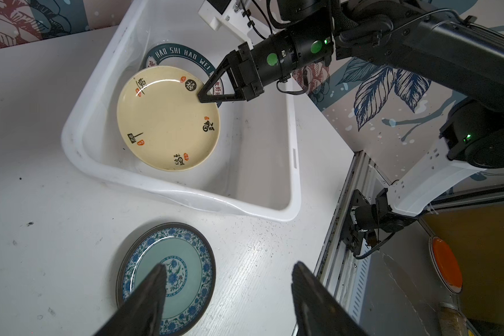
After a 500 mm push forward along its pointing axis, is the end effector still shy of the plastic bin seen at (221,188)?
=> no
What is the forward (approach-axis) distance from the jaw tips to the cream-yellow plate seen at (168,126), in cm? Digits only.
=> 23.5
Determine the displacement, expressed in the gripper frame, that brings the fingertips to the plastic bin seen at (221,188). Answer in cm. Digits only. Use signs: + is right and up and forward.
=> -1.1, -14.7, 28.4
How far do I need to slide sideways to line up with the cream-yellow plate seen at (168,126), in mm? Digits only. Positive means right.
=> -92
